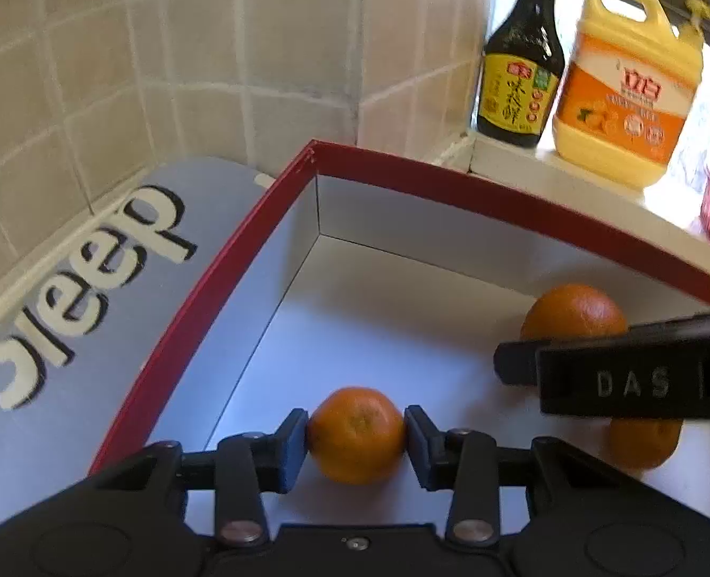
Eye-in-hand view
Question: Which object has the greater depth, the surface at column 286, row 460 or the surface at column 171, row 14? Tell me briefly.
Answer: Farther: the surface at column 171, row 14

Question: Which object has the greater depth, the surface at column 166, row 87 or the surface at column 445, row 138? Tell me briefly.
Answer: Farther: the surface at column 445, row 138

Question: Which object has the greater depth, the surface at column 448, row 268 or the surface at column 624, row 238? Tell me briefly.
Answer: Farther: the surface at column 448, row 268

